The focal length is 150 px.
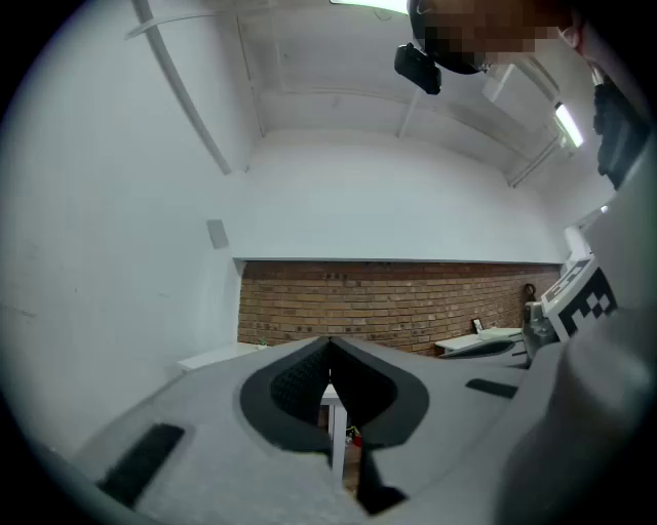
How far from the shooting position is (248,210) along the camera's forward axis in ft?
3.953

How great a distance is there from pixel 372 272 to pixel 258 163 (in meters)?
1.581

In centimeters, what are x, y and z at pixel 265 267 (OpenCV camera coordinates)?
(-53.9, 5.3, 123.4)

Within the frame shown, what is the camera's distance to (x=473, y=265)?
4.185 ft

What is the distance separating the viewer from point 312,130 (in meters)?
1.593

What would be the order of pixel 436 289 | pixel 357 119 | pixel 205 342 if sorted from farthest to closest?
pixel 357 119, pixel 436 289, pixel 205 342

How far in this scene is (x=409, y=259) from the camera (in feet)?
3.740

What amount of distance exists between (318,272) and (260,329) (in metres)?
0.650

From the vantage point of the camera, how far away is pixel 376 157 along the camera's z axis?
1.451 meters

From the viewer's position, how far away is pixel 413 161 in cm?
147.0

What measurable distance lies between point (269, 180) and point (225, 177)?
1.314ft

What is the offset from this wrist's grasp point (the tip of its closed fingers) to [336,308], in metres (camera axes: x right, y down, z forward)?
(0.040, 0.309, 1.040)

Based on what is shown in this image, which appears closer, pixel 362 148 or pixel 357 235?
pixel 357 235

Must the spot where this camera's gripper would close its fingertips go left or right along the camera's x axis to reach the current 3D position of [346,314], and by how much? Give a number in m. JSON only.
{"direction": "right", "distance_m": 0.118}

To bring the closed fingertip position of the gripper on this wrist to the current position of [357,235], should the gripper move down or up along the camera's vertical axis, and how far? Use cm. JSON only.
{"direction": "up", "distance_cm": 25.0}

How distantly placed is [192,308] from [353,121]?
2469 mm

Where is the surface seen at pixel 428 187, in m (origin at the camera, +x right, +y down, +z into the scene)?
(1.023, -0.767, 1.356)

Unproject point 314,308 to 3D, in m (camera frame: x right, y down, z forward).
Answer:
(-0.116, 0.362, 1.146)

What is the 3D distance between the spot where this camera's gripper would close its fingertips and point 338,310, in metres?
1.087

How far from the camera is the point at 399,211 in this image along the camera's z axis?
4.070 ft

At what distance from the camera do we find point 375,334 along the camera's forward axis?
1091mm

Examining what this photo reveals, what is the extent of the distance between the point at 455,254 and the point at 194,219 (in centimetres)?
204.9

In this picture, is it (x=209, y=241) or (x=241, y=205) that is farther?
(x=241, y=205)

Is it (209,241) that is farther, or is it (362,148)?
(362,148)

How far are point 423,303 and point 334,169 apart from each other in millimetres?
1463

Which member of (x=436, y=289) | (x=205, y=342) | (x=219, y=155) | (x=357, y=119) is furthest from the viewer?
(x=357, y=119)

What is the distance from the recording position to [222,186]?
3.537 ft
